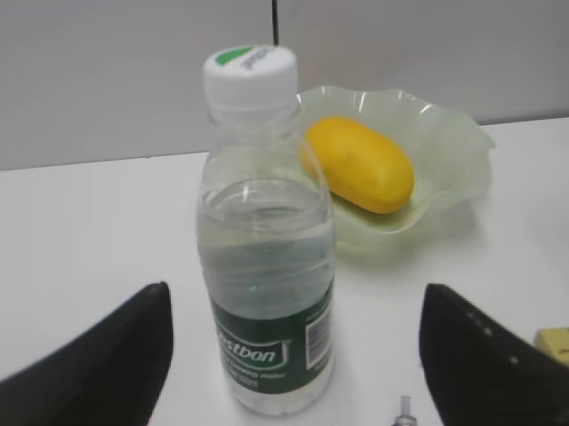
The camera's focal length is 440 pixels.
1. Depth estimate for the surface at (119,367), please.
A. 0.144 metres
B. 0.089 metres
B
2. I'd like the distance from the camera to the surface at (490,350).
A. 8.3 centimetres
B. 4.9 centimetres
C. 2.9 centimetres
A
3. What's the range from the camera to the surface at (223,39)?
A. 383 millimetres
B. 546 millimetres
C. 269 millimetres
A
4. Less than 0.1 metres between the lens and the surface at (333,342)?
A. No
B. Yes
A
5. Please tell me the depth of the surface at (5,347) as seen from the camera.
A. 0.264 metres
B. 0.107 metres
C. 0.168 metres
A
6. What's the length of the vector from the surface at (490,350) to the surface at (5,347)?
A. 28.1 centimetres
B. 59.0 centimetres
A
